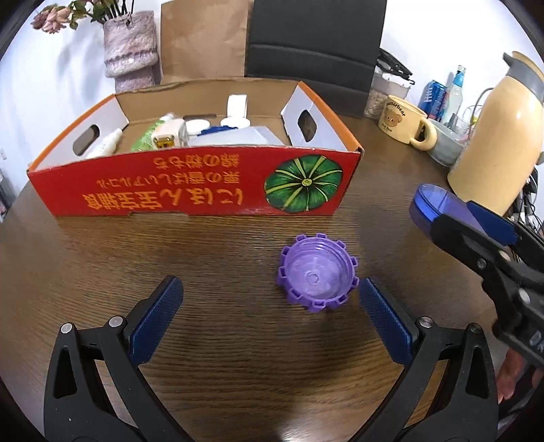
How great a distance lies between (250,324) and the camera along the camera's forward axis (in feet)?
0.392

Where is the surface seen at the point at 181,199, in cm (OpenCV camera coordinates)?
(-7.0, -1.2, 15.4)

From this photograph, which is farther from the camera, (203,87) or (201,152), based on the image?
(203,87)

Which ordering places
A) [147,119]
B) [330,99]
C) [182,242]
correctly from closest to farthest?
[182,242] < [147,119] < [330,99]

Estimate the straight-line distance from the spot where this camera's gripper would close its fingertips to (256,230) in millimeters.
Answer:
46

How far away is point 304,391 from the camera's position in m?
0.091

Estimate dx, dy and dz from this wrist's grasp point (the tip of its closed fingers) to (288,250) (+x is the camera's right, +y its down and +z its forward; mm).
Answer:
(12, -12, 5)

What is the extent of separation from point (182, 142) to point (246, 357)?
0.213m

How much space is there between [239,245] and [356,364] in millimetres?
121

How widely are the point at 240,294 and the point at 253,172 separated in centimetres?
8.3

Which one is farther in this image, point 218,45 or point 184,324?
point 218,45

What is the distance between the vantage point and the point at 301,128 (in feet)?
0.791

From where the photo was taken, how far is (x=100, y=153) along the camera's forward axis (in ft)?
0.623

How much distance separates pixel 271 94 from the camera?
0.294m

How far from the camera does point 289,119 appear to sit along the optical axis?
285 millimetres

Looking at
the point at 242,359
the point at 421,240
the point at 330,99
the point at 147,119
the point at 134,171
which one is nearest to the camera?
the point at 242,359

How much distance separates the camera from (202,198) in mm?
155

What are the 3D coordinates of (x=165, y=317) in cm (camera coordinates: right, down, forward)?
(-5.0, 4.8, 8.2)

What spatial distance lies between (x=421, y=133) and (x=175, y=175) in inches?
17.42

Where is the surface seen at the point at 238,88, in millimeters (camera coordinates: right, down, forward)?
(-50, -198, 281)

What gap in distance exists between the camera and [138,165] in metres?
0.121

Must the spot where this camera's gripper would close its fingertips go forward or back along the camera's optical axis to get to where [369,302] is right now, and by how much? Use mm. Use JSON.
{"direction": "back", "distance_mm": 37}

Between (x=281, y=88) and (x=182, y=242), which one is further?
(x=281, y=88)

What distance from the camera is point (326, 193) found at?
163mm

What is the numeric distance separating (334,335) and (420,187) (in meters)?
0.114

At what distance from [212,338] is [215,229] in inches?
3.40

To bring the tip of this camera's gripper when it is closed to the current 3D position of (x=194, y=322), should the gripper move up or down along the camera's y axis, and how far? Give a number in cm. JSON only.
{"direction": "down", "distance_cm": 3.3}
